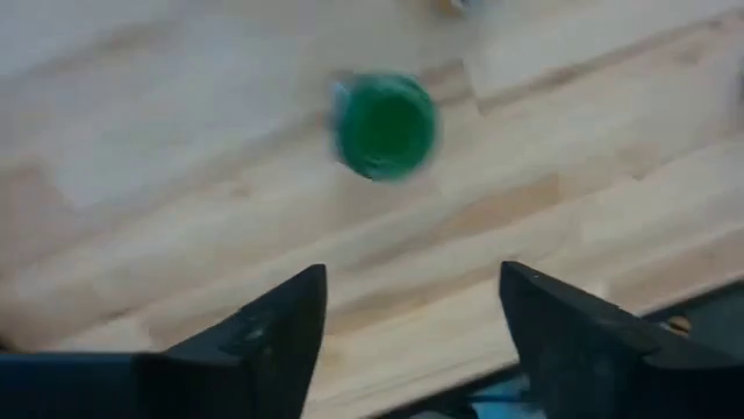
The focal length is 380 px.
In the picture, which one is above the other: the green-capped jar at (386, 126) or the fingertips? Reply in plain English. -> In the picture, the green-capped jar at (386, 126) is above the fingertips.
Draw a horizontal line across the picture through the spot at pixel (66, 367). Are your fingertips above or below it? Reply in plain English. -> The fingertips appear above the spot at pixel (66, 367) in the picture.
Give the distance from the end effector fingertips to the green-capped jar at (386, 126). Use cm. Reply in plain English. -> The green-capped jar at (386, 126) is located 7.0 cm from the end effector's fingertips.
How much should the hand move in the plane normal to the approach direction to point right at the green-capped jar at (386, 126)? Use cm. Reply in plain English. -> The in-plane displacement from the gripper axis to the green-capped jar at (386, 126) amounts to 0.5 cm to the left and 3.6 cm up.
